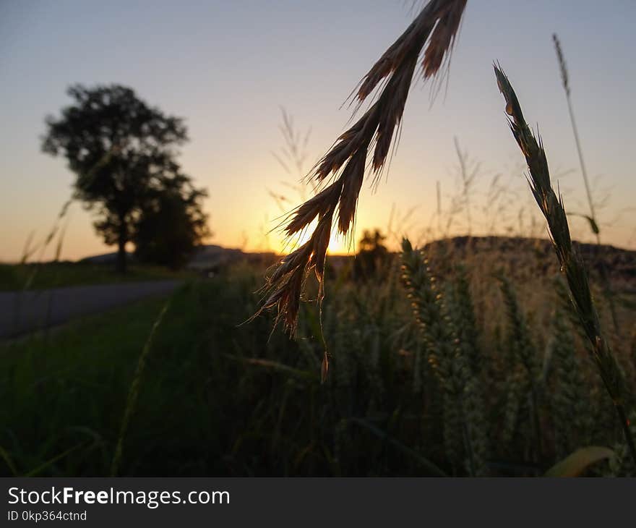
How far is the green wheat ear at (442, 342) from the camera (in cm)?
29.9
